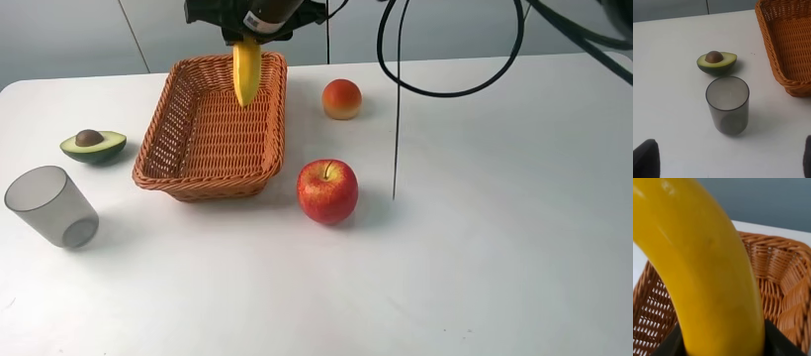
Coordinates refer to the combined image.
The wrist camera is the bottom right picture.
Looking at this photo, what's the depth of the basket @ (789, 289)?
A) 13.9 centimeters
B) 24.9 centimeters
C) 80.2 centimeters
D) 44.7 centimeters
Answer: B) 24.9 centimeters
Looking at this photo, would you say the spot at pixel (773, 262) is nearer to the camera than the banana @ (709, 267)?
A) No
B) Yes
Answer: A) No
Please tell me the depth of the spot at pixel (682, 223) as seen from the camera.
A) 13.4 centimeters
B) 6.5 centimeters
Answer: B) 6.5 centimeters
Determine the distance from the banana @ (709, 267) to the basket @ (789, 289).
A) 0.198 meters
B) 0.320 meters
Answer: A) 0.198 meters
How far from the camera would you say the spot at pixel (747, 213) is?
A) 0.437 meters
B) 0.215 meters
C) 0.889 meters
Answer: A) 0.437 meters
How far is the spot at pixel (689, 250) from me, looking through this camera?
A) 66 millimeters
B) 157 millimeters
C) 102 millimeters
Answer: A) 66 millimeters
